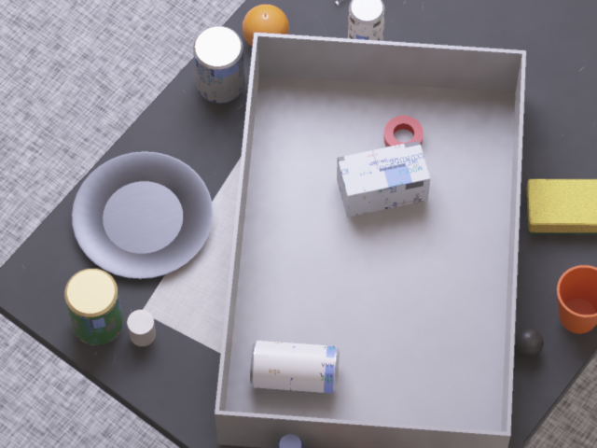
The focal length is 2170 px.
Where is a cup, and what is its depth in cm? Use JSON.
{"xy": [578, 299], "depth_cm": 313.8}
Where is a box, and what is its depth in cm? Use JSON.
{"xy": [382, 178], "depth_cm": 314.6}
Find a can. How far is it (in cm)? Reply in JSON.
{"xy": [294, 367], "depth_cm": 302.7}
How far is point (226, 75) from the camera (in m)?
3.208
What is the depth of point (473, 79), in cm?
326.3
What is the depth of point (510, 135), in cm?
325.6
